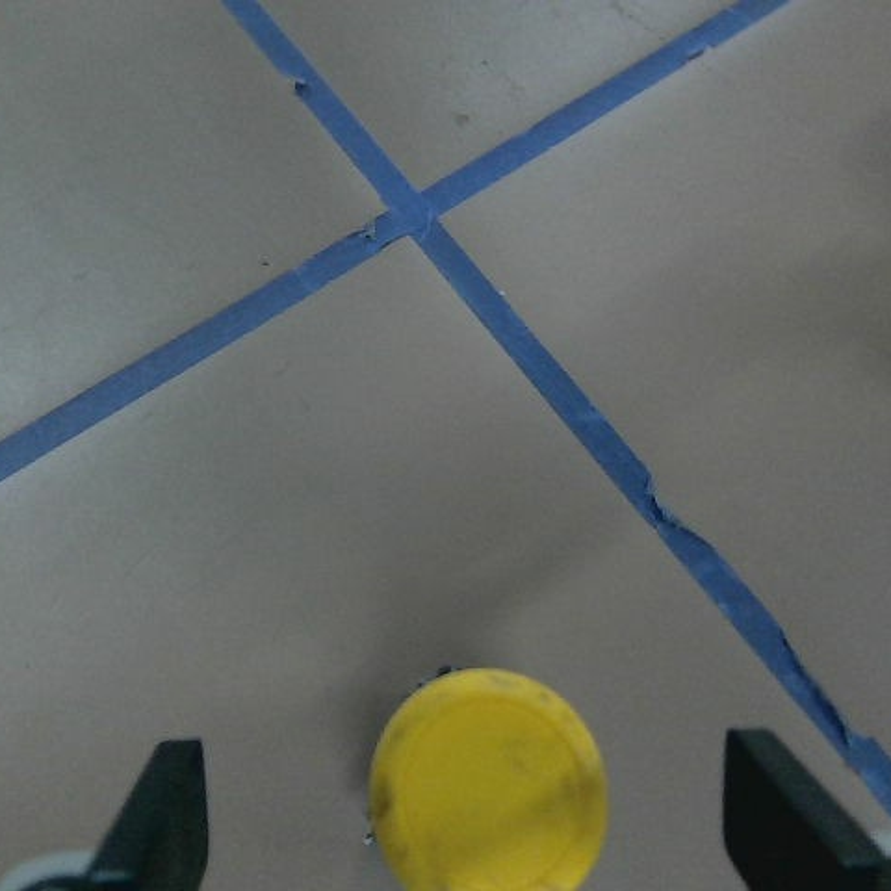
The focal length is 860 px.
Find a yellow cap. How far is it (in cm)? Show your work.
Location: (489, 778)
Edge pixels: (372, 779), (604, 779)
Apparent size = 604 - 372 = 232 px
Physical size ≈ 4.1 cm
Depth = focal length × physical size / apparent size = 860 × 4.1 / 232 = 15.2 cm
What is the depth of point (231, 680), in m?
0.21
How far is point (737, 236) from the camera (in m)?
0.26
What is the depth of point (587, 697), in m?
0.22
